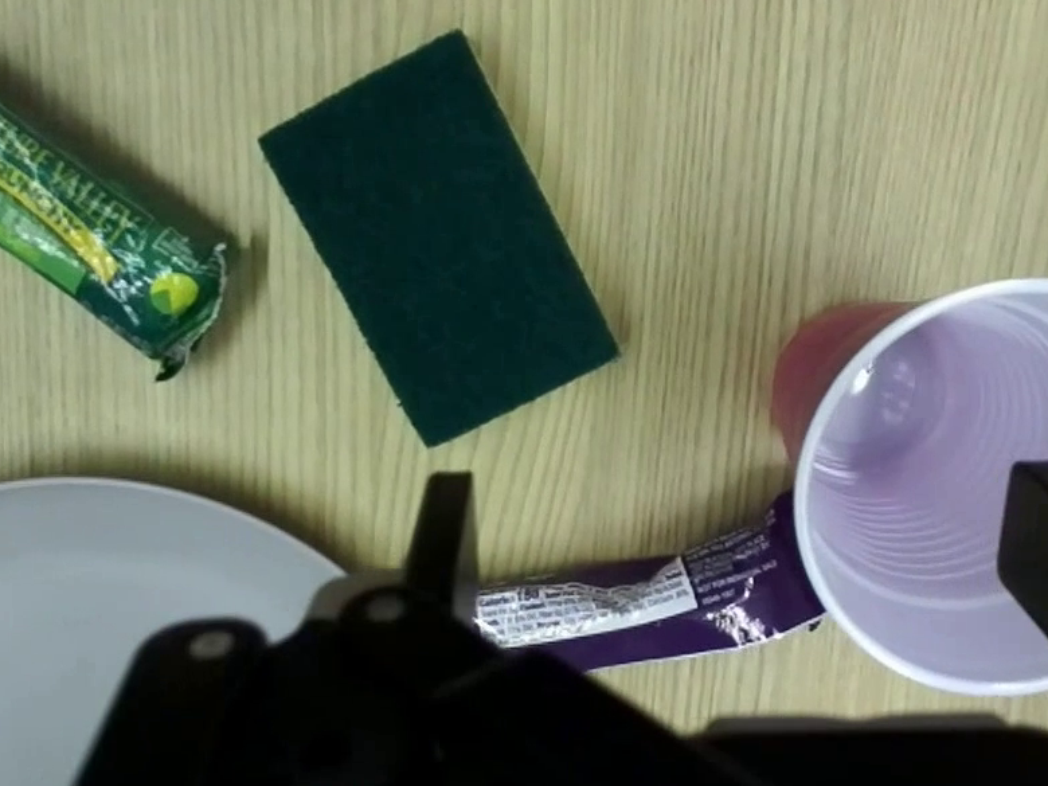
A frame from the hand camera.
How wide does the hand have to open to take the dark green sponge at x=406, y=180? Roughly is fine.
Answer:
0.07 m.
